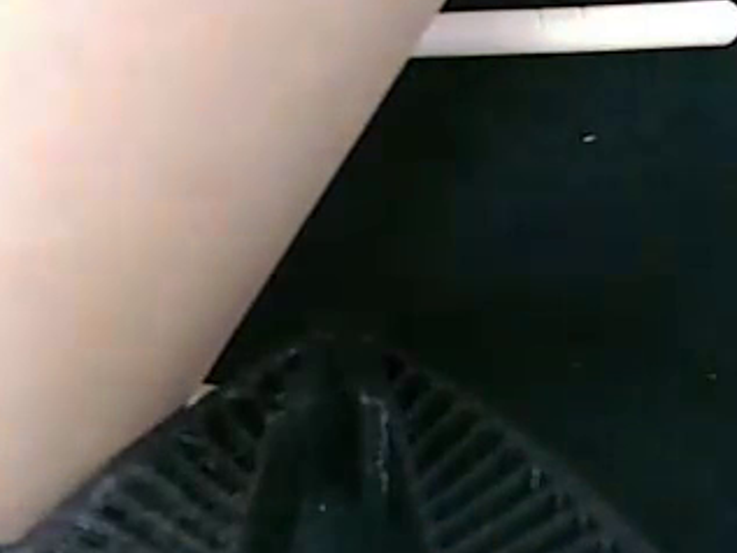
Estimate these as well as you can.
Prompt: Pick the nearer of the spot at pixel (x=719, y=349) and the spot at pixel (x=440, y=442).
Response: The spot at pixel (x=440, y=442).

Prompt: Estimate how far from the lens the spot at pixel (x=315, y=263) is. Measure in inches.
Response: 5.7 in.

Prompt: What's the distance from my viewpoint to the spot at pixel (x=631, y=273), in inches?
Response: 5.5 in.

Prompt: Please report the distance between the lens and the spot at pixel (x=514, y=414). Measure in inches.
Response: 5.6 in.

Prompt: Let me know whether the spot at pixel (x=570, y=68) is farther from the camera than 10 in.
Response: No.

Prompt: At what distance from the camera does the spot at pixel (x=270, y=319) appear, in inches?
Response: 5.7 in.

